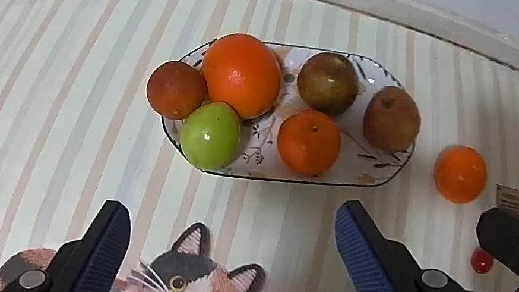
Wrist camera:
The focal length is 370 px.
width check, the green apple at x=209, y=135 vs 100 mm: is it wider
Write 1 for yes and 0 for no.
0
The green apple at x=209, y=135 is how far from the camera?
320 mm
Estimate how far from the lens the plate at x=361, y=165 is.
374 mm
